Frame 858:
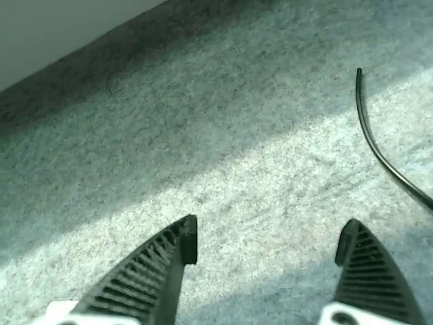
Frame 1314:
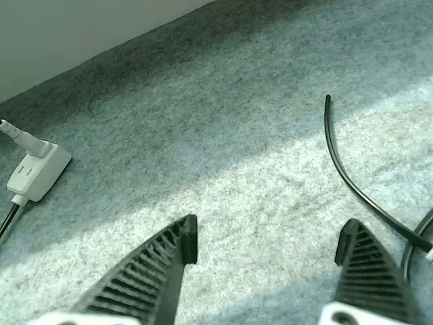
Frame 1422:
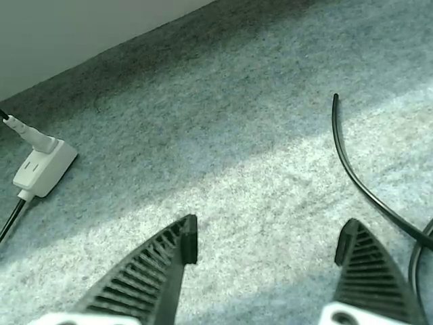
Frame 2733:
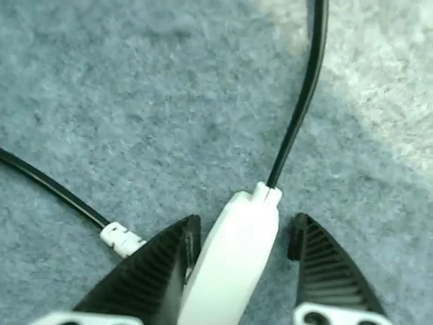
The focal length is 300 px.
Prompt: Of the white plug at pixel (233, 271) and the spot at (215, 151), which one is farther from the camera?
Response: the spot at (215, 151)

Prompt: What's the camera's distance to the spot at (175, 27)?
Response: approximately 11.5 centimeters

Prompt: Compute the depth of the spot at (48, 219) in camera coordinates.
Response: approximately 13.0 centimeters

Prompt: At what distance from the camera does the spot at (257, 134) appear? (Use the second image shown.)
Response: approximately 22.3 centimeters

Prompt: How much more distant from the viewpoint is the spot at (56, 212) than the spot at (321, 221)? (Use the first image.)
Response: approximately 7.7 centimeters

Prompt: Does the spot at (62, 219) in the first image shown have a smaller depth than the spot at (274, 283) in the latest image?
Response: no

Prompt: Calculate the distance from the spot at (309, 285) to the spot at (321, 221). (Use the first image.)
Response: approximately 3.5 centimeters

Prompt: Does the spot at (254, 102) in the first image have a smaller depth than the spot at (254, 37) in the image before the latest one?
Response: yes

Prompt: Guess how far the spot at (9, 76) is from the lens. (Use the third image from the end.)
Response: approximately 36.5 centimeters

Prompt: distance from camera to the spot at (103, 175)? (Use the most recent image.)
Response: approximately 12.6 centimeters

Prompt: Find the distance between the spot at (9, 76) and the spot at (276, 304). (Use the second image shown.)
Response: approximately 39.5 centimeters

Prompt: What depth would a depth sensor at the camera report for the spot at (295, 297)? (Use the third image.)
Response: approximately 15.4 centimeters

